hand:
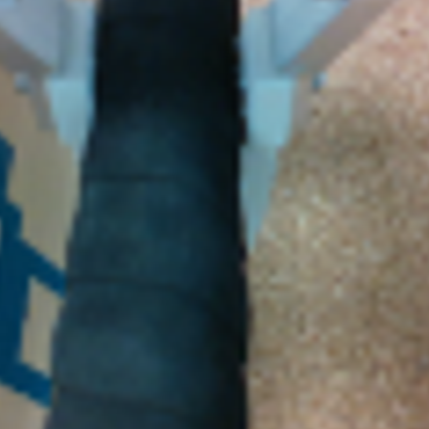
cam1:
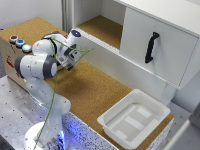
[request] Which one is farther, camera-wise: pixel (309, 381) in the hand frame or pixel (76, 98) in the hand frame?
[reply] pixel (309, 381) in the hand frame
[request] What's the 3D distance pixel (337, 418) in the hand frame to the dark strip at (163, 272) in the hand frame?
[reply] 5.6 inches
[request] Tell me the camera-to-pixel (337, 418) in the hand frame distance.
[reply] 9.7 inches
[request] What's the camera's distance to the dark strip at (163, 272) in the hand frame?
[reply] 4.9 inches
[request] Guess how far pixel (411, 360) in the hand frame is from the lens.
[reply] 9.8 inches
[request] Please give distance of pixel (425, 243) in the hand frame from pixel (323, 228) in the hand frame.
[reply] 1.4 inches
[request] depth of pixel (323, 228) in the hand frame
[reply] 11.0 inches
